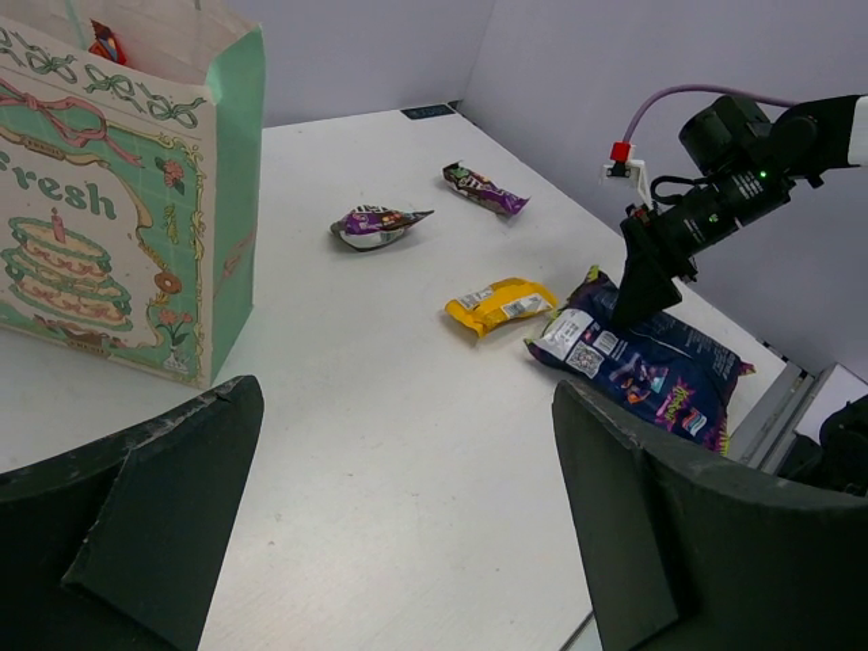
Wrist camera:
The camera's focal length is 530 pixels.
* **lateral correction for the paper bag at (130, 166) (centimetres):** left: 17
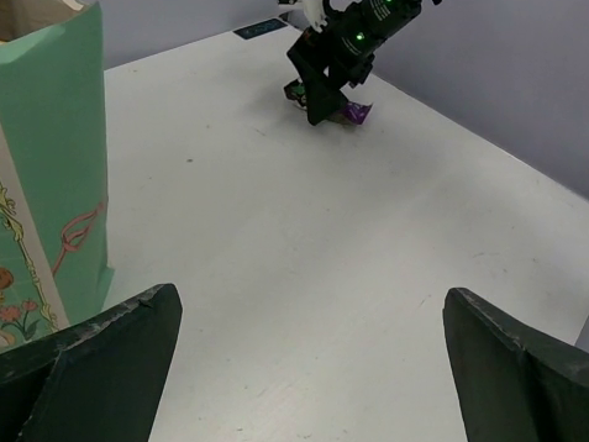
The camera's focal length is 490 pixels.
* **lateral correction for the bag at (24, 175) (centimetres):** left: 17
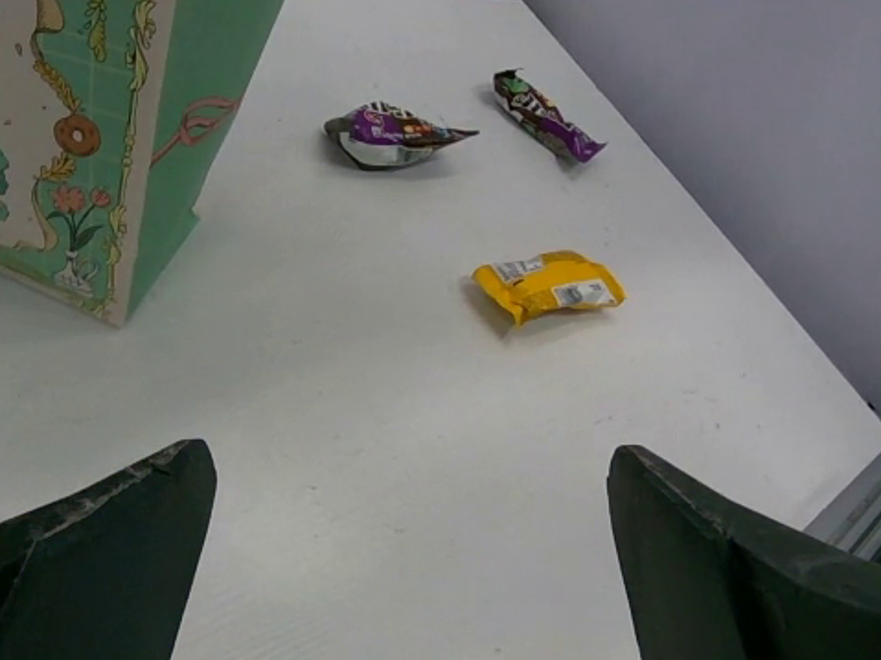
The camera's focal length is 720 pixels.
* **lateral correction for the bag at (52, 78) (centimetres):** left: 16
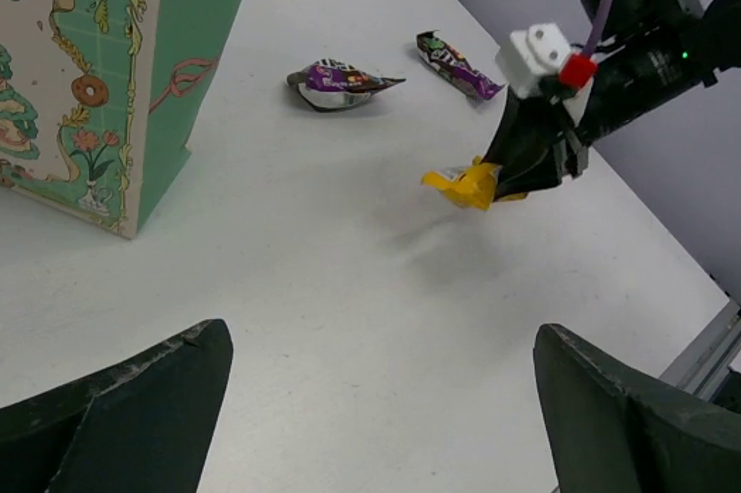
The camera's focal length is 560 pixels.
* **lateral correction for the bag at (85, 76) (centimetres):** left: 17
